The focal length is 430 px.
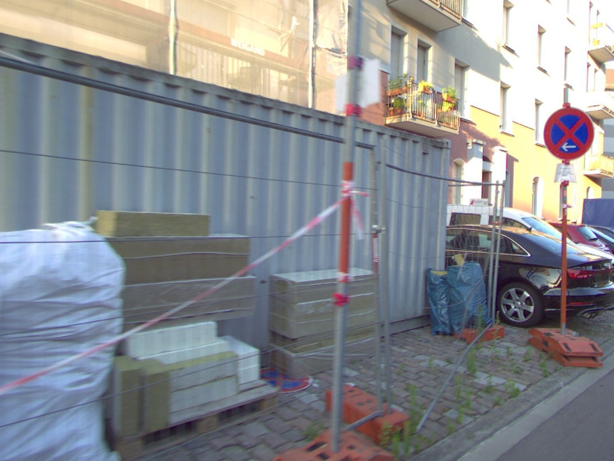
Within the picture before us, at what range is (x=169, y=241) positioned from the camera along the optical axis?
10.2 feet

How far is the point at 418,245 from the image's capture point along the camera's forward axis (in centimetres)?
583

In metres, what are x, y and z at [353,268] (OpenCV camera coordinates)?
(0.53, 0.42, 4.91)

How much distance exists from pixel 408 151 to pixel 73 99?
394 centimetres

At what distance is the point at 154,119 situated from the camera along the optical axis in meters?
3.41

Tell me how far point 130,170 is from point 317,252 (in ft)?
6.98

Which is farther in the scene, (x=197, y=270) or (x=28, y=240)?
(x=197, y=270)

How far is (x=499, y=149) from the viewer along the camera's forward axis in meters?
17.6

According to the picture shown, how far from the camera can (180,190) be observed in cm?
359

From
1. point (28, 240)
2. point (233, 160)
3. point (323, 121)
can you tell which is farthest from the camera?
point (323, 121)

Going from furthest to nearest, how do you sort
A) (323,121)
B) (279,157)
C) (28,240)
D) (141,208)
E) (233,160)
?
(323,121)
(279,157)
(233,160)
(141,208)
(28,240)

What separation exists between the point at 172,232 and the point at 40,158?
1.01 meters

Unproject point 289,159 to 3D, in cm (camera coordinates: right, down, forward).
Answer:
(-18, -69, 434)

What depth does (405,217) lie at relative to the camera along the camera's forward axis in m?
5.66

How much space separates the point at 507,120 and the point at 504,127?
1.29 meters

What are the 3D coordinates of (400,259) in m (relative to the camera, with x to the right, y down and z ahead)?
(1.23, 0.36, 5.66)

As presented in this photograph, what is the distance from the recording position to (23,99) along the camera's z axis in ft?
9.34

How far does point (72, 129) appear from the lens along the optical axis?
121 inches

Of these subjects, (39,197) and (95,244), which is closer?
(95,244)

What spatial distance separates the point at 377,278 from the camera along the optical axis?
17.6 ft

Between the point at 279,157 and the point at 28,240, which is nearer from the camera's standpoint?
the point at 28,240

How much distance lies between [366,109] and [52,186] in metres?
2.23

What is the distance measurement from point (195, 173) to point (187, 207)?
295mm
